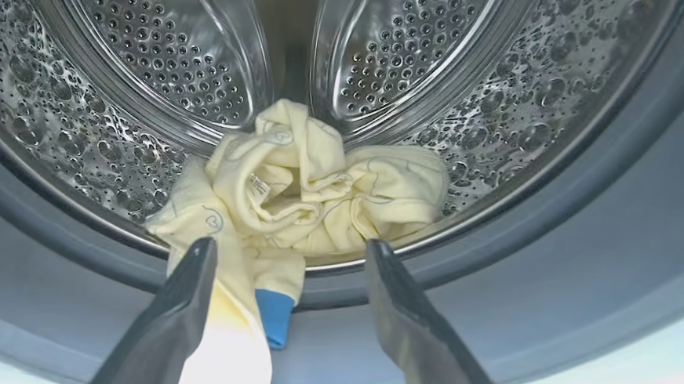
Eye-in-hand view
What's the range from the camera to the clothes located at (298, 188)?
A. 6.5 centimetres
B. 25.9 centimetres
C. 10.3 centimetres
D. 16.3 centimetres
B.

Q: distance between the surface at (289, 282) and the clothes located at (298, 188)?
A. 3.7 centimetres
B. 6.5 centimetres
B.

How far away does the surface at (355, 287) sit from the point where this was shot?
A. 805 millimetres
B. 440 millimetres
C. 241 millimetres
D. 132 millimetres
C.

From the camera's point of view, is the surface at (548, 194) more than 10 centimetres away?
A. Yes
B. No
A.

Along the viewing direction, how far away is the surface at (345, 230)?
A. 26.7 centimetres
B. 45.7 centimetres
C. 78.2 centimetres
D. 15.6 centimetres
A.

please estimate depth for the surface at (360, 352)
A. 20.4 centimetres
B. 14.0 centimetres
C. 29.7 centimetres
A.

